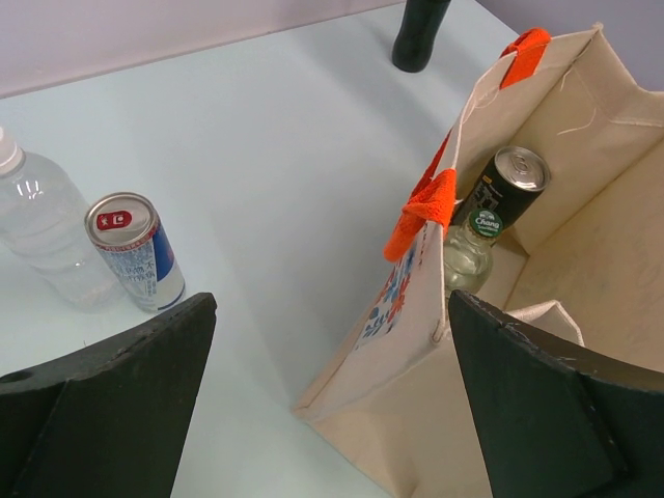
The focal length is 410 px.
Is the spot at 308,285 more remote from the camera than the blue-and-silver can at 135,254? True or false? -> true
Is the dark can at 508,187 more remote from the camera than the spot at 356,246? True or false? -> false
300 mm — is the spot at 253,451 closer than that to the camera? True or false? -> false
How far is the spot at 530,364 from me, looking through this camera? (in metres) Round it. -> 0.09 m
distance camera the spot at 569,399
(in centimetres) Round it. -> 7 cm
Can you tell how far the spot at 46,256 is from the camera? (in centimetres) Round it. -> 31 cm
